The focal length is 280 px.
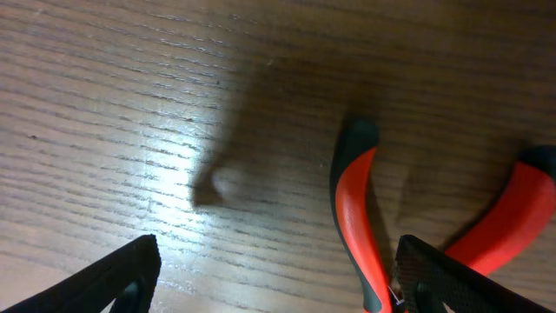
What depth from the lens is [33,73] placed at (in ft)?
0.34

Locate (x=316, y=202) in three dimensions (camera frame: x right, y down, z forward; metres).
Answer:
(0.016, 0.018, 0.109)

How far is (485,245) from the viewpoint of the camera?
99 mm

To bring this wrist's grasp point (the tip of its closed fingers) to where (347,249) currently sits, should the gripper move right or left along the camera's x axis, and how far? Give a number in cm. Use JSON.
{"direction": "right", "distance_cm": 2.7}

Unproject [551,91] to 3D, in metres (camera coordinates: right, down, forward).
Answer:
(0.088, -0.020, 0.089)

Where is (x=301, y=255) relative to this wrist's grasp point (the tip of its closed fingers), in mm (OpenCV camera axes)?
(11, 7, 23)

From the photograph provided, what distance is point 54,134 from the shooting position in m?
0.11

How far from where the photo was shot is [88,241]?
126mm

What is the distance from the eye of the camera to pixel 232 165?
10.7cm

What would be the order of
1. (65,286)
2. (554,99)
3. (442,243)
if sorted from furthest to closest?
1. (442,243)
2. (554,99)
3. (65,286)

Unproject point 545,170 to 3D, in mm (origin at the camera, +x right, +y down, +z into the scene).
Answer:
(90, 5, 93)

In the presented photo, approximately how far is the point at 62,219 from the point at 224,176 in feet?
0.26

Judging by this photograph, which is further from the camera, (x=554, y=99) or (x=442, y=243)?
(x=442, y=243)

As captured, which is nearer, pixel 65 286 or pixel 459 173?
pixel 65 286

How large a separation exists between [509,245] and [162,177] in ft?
0.42

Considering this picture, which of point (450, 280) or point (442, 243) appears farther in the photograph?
point (442, 243)

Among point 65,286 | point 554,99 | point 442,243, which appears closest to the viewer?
point 65,286

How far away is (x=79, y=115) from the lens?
106mm

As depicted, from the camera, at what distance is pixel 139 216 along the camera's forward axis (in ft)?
0.39

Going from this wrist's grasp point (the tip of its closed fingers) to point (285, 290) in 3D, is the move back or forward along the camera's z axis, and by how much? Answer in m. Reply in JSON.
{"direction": "forward", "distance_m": 0.030}

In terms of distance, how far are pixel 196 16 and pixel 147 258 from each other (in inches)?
3.11

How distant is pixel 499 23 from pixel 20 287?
0.746 ft

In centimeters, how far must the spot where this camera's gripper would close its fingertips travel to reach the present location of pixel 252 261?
3.0

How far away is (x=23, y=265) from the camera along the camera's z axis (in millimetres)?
134

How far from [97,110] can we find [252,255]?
3.28 inches

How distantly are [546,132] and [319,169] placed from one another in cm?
7.6

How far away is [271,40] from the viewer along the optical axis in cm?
9.2
